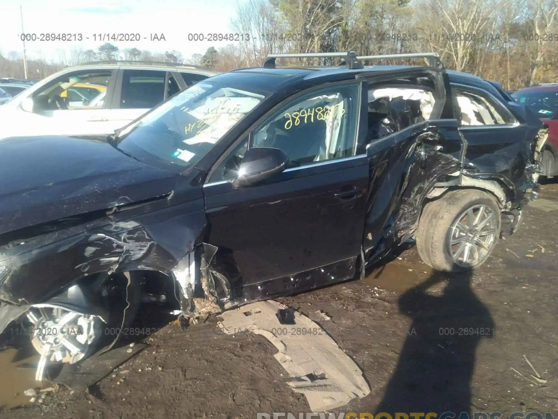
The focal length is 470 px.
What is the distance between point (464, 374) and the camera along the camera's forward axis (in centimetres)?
327

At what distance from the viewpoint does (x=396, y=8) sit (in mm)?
27950

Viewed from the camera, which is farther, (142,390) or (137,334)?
(137,334)

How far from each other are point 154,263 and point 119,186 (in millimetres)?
510

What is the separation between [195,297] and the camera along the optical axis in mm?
2992

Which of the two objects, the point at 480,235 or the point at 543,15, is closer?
the point at 480,235

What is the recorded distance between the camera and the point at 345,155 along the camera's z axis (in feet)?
11.7

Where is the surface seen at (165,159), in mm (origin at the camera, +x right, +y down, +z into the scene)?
(-791, -348, 3260)

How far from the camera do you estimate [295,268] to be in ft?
11.4

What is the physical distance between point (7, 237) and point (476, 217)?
13.4 feet

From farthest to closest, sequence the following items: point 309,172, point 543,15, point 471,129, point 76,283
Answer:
point 543,15
point 471,129
point 309,172
point 76,283

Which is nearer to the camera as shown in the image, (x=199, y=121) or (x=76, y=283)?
(x=76, y=283)

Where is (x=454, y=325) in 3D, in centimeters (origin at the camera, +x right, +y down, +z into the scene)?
(142, 94, 386)

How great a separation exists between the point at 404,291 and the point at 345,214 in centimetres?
130

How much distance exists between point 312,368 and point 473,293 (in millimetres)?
2022

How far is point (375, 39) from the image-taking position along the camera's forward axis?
24.8m

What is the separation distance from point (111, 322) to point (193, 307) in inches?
20.8

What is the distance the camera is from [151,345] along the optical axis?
3.35m

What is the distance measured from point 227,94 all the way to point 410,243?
2775 mm

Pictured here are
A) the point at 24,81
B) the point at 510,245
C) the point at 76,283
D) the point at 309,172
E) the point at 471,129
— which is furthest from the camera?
the point at 24,81

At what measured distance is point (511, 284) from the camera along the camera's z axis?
4.66 metres

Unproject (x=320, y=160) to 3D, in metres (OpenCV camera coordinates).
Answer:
(0.31, -0.36, 3.49)

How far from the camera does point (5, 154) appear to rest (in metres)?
3.30
